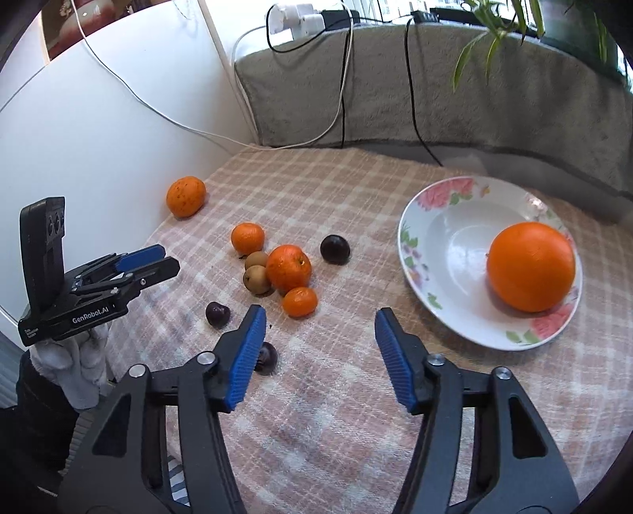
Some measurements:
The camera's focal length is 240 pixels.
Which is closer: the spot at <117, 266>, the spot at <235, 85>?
spot at <117, 266>
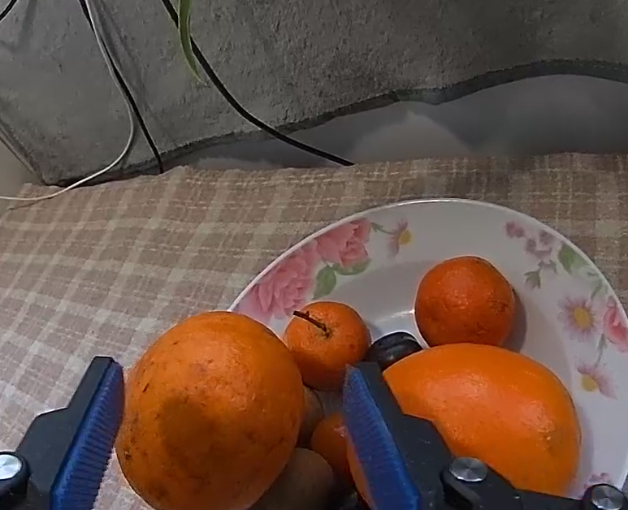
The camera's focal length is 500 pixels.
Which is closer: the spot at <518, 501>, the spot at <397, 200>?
spot at <518, 501>
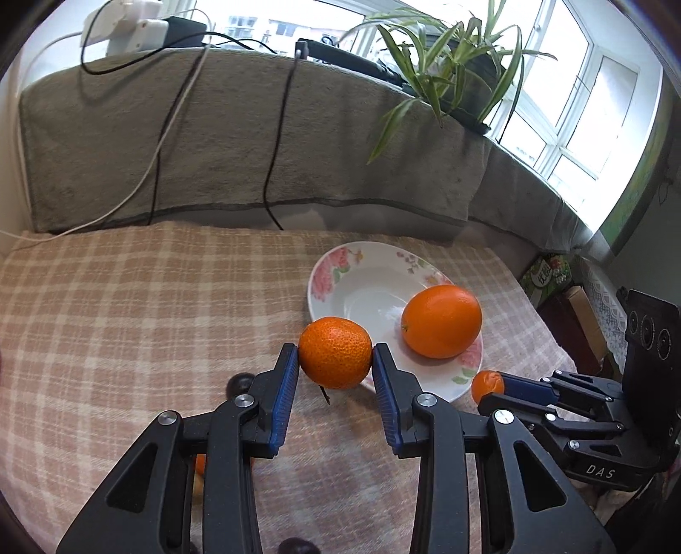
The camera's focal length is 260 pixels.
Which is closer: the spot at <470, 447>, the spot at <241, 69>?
spot at <470, 447>
